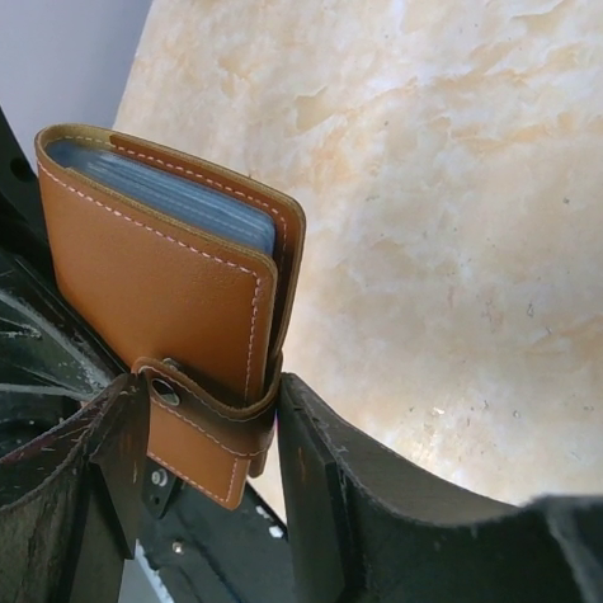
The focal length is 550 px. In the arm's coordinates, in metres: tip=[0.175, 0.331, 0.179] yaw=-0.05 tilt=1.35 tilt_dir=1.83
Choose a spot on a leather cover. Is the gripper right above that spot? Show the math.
Leather cover: at (183, 297)
Where the gripper would land: (207, 384)
Error right in the picture ~ 0.017 m (measured in the arm's xy plane; from this camera angle, the point appears left of the landing spot)
Error up in the picture ~ 0.016 m
Picture right, in the arm's axes = (cos(yaw), sin(yaw)) = (cos(-0.05), sin(-0.05)) = (0.999, -0.050)
Picture up, in the arm's axes = (-sin(yaw), cos(yaw)) = (0.050, 0.999)
Move = error right * picture right + error up * picture up = 0.017 * (0.999, -0.050) + 0.016 * (0.050, 0.999) = (0.018, 0.015) m
Target = tip + move = (0.175, 0.331) + (0.018, 0.015) = (0.193, 0.346) m
Distance to move = sqrt(0.018**2 + 0.015**2) = 0.023 m
Lined up (within 0.02 m)? 0.023 >= 0.02, so no
